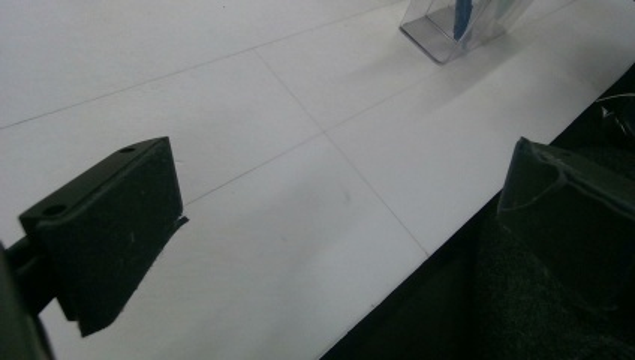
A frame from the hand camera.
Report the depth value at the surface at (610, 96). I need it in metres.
0.347 metres

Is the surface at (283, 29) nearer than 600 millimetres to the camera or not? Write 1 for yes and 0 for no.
1

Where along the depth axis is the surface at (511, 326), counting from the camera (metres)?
0.214 metres

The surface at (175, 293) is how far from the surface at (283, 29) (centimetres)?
21.9 centimetres

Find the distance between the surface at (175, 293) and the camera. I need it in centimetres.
15.5 centimetres

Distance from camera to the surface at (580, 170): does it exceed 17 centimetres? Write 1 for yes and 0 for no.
0

